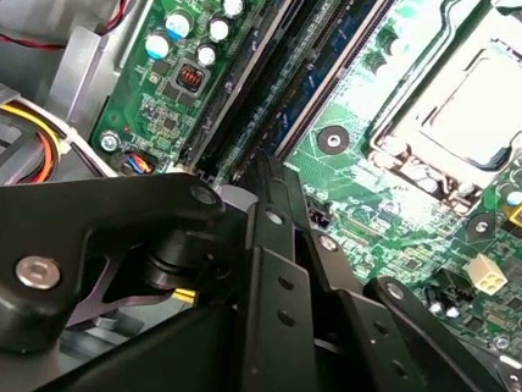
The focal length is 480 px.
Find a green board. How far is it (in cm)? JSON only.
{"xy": [153, 121], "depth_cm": 18.3}
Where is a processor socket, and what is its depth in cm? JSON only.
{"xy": [496, 84], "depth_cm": 16.5}
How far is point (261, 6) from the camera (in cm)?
15.2
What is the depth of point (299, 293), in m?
0.09
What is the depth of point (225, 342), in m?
0.08
